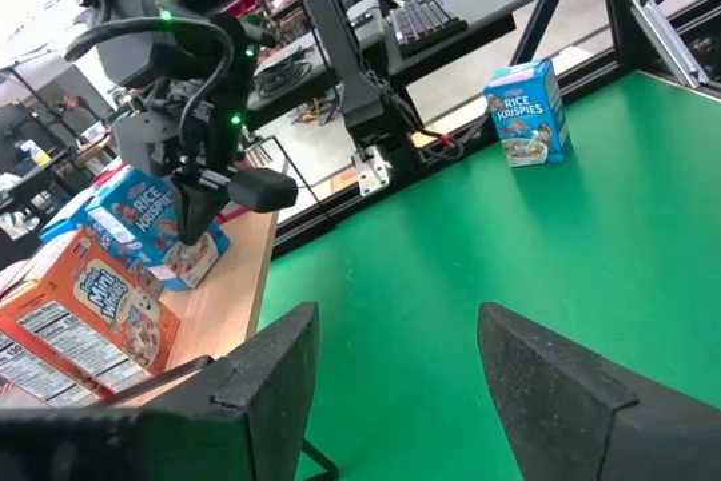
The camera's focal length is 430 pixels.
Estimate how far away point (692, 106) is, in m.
0.506
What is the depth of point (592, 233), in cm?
44.0
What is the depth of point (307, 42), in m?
1.233
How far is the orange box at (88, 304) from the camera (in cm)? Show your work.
Actual span ≈ 12.7 cm
Edges: (25, 265), (168, 354)
Span in pixels = √((168 - 25)² + (354 - 265)²) = 168 px
Depth = focal length × actual span / span in pixels = 430 × 12.7 / 168 = 32.5 cm
